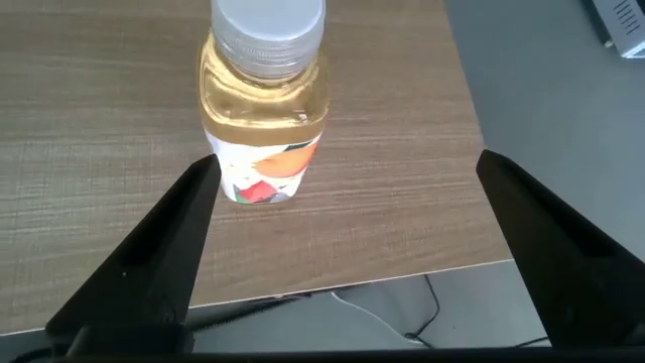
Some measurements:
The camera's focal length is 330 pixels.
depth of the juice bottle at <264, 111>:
132 mm
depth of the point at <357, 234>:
279 mm
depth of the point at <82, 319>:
62 mm
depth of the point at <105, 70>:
273 mm
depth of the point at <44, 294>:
220 mm
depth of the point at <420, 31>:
362 mm
